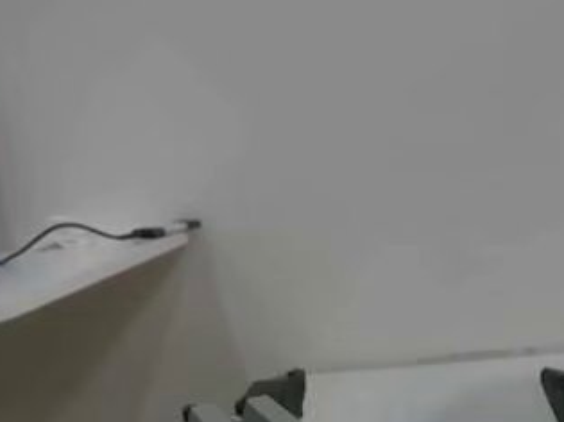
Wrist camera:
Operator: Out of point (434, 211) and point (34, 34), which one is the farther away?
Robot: Looks like point (34, 34).
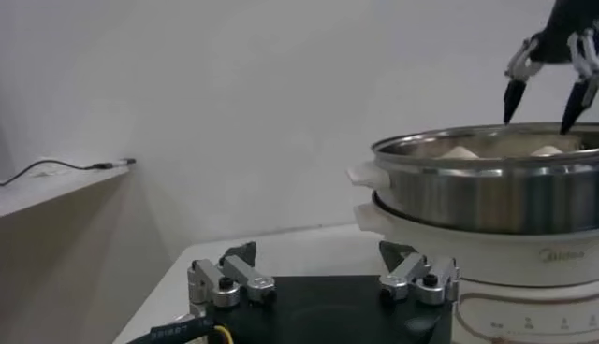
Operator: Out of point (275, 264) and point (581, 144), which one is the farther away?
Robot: Looks like point (275, 264).
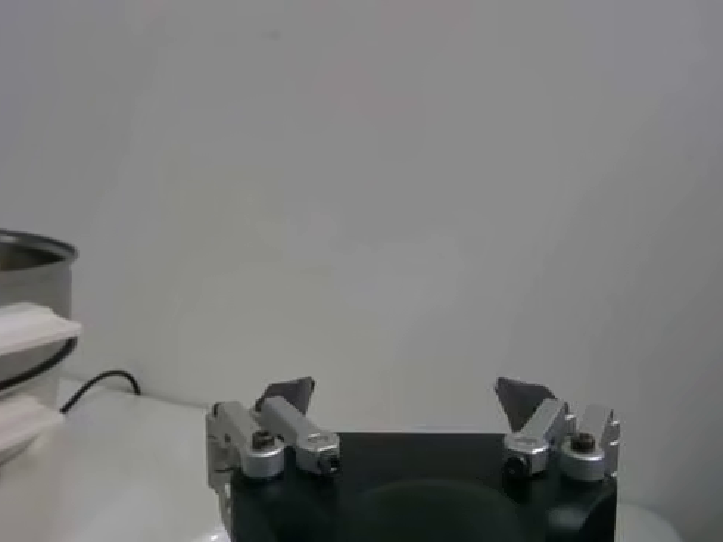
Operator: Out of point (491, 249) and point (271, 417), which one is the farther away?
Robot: Looks like point (491, 249).
